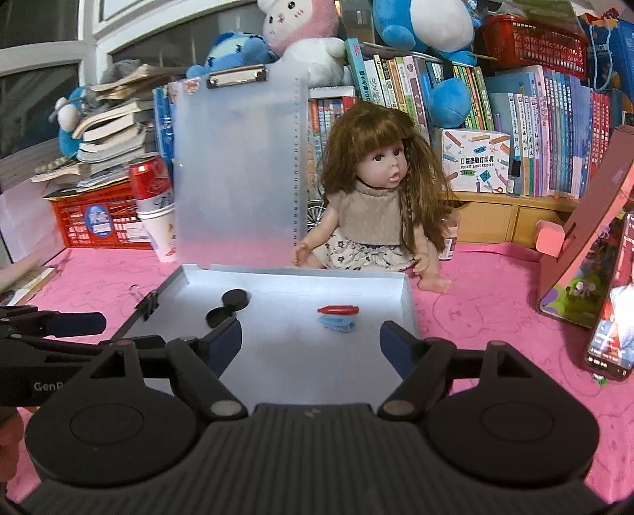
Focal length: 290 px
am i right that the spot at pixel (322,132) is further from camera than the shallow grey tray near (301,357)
Yes.
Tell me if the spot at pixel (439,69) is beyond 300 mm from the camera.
Yes.
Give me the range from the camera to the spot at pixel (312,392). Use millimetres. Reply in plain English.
About 234 mm.
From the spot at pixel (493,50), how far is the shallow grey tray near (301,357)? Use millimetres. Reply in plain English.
Close to 587 mm.
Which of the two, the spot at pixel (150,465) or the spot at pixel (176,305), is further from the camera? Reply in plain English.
Looks like the spot at pixel (176,305).
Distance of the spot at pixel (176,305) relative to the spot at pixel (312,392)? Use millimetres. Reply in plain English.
That's roughly 213 mm.
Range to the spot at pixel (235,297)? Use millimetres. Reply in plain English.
Around 342 mm.
